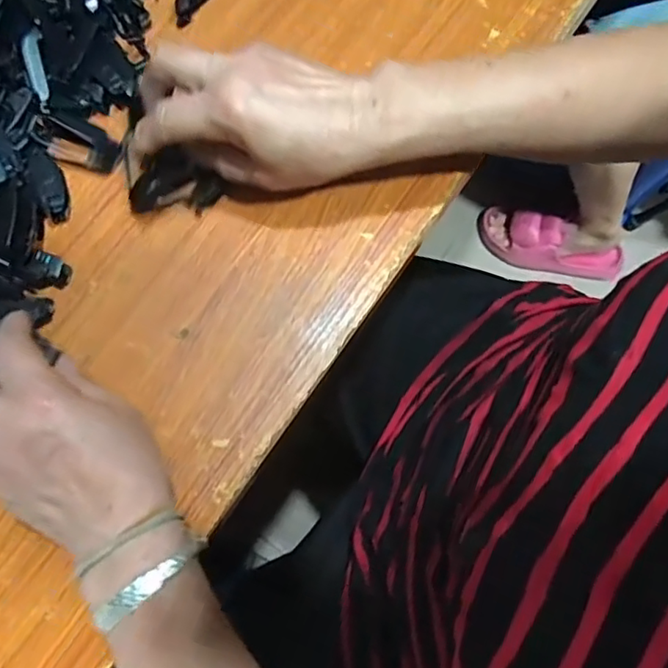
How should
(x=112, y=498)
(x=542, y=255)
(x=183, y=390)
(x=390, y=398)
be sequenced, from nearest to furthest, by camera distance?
(x=112, y=498), (x=183, y=390), (x=390, y=398), (x=542, y=255)

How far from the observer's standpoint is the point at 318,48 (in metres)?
0.416

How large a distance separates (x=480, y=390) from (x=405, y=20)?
26.9cm

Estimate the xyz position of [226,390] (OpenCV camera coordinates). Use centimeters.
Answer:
(-6.6, 3.5, 35.7)

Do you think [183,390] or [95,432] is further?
[183,390]

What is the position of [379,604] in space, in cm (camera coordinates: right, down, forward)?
(3.1, 18.4, 39.9)

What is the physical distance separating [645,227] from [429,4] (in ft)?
2.460

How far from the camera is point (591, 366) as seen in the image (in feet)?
0.859

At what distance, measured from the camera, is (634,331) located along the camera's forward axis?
10.05 inches

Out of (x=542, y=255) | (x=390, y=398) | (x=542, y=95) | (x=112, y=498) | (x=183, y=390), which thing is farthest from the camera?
(x=542, y=255)

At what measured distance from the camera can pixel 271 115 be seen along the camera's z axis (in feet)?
1.014

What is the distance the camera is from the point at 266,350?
36.2 centimetres

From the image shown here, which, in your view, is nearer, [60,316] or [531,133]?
[531,133]

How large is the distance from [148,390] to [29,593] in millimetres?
129

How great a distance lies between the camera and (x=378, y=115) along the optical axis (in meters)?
0.316

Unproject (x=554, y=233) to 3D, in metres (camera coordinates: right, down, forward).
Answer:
(0.353, -0.162, 0.942)

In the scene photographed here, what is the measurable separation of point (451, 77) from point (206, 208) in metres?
0.170

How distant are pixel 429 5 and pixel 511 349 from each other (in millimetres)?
255

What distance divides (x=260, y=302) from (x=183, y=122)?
0.114 m

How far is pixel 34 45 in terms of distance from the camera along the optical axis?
14.75 inches

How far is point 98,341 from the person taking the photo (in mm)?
359

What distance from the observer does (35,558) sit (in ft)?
1.084
